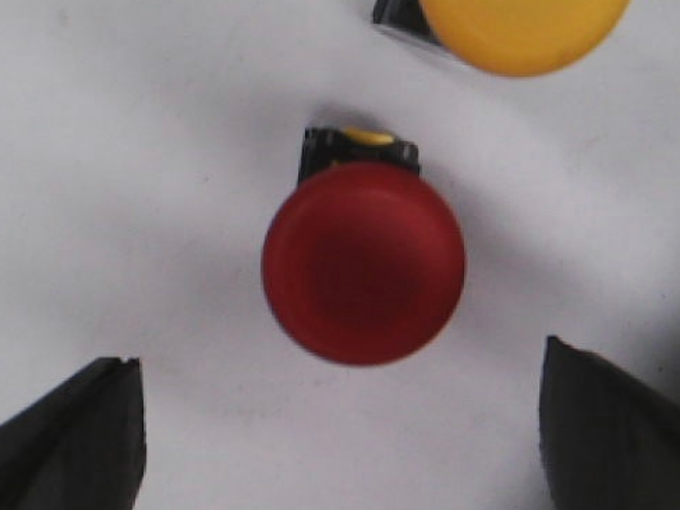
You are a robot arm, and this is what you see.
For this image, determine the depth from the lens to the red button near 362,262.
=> It's 12.8 cm away.
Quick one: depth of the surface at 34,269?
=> Around 20.2 cm.
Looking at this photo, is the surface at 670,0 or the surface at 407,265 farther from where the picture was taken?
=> The farther one is the surface at 670,0.
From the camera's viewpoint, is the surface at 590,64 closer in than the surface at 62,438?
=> no
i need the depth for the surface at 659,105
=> Its depth is about 19.7 cm.
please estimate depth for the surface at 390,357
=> Close to 13.2 cm.
